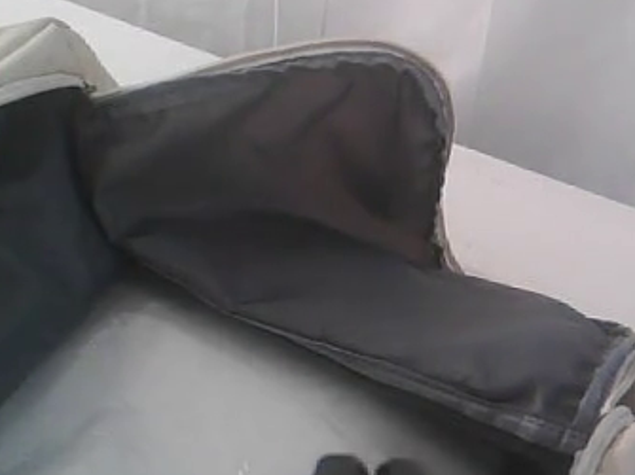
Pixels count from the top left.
> Where along the depth axis is the packet @ (129, 474), counting from the camera in cm?
39.5
> In this picture, how far from the camera is the point at (520, 50) in cm?
80.5
> How far is the point at (355, 70) from where the picture was taken in cm?
49.9
> Pick the nearer of the point at (201, 14) and the point at (281, 65).
point at (281, 65)
> Please compute the straight-line distance between the point at (484, 345) and the packet @ (129, 474). (Unit: cm)
16.8
> How far is the point at (283, 324) located from the point at (355, 70) in cm?
14.4
> Could you check if the point at (283, 324) is closer to the camera than 60 centimetres?
yes
> Is it more than 80 centimetres from the camera to the point at (484, 345)?
no
